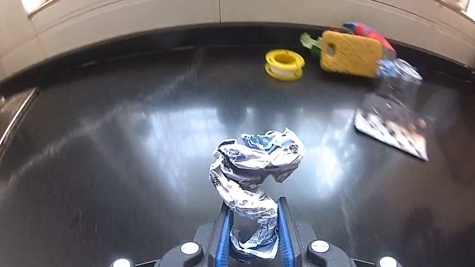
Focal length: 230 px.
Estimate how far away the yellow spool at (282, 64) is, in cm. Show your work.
Actual span ≈ 4.9 cm
Edges: (266, 62), (302, 68)
Span in the image = √((302 - 266)² + (68 - 62)²) = 36 px
Depth = focal length · actual span / span in the image = 230 · 4.9 / 36 = 31.3 cm
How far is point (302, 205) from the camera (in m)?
0.187
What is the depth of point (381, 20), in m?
0.312
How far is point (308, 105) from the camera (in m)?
0.265
